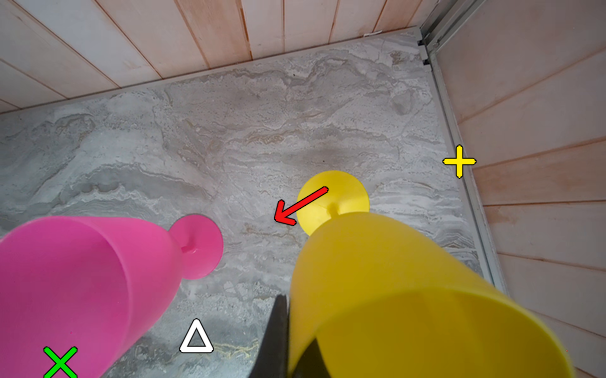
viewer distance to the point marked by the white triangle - 260 millimeters
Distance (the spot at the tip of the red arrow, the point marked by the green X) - 201 millimeters
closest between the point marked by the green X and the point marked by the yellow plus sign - the point marked by the green X
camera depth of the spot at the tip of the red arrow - 275 millimeters
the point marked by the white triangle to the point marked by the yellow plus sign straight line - 440 millimeters
